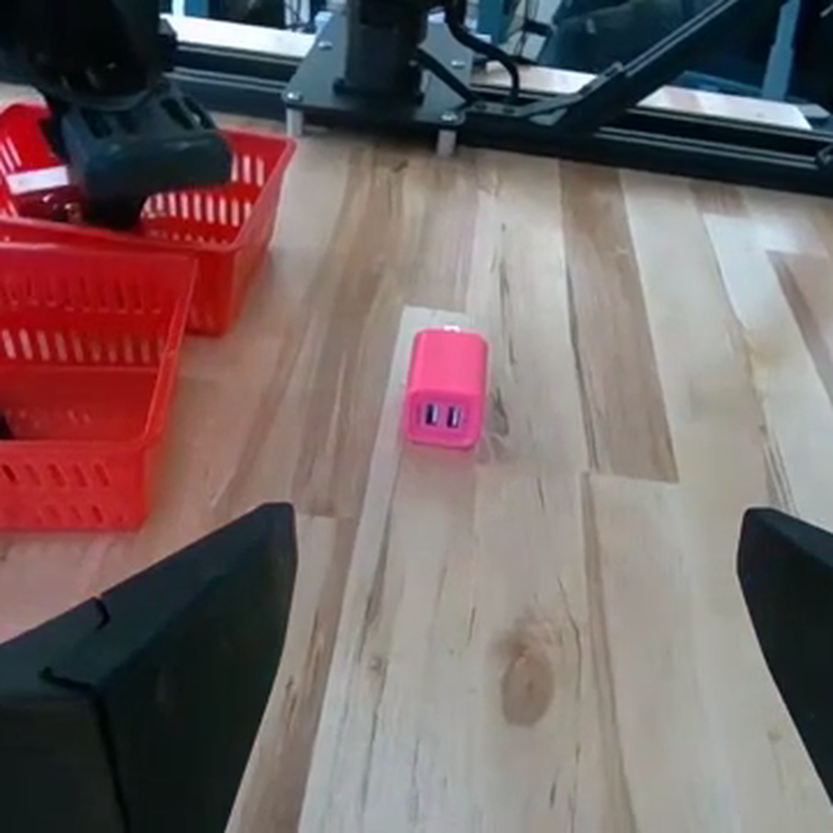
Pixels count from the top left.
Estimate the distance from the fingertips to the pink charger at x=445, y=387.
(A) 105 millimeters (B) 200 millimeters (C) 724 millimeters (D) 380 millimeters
(B) 200 millimeters
